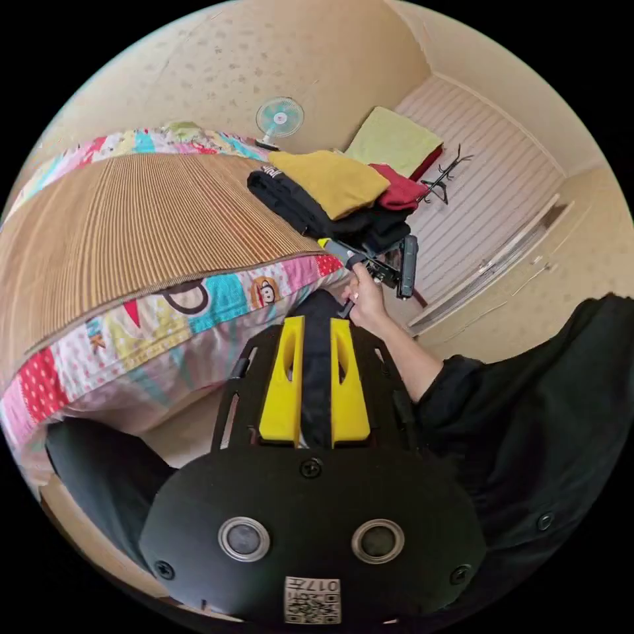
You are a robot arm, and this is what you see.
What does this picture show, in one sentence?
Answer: It shows a person in dark clothing holding a handheld device beside a bed with folded clothes, seen from above a black and yellow gripper.
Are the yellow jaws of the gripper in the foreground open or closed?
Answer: Open, with a gap between them.
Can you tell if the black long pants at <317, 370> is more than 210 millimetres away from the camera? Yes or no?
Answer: yes
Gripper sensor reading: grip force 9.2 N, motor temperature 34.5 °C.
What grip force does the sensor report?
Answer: The reported grip force is 9.2 N.
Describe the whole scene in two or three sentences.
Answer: A fisheye view shows a bedroom with a striped brown mat laid over a colorful patterned bed cover, and folded clothes and fabric in black, yellow, red and pale green nearby. A person in dark clothing holds a handheld device near the clothes, while a black gripper with yellow jaws fills the foreground. A small fan stands near the far wall.
